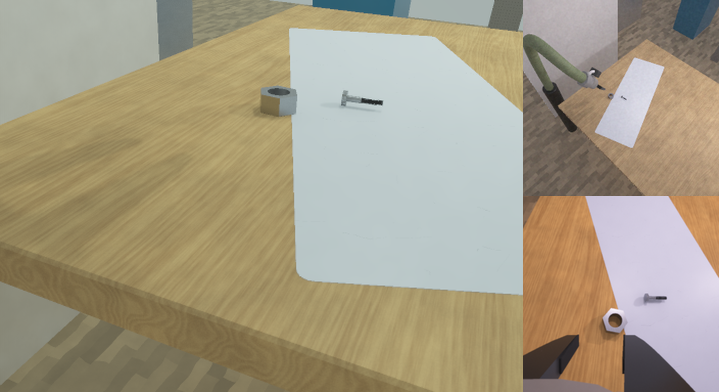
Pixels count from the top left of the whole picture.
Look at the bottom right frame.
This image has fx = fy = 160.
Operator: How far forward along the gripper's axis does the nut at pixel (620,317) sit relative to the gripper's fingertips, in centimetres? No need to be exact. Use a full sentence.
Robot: The approach-axis offset between the TCP and the nut at pixel (620,317) is 12 cm.
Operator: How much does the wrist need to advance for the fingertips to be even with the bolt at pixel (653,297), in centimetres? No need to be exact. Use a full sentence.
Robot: The bolt at pixel (653,297) lies ahead of the gripper tips, along the gripper axis, by 15 cm.
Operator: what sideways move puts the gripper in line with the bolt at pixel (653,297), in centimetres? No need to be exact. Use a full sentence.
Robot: The off-center distance of the bolt at pixel (653,297) from the gripper centerline is 6 cm to the right.
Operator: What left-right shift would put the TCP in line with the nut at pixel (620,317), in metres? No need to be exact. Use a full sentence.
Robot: Seen from the wrist camera, the nut at pixel (620,317) is offset from the fingertips by 0.01 m to the right.
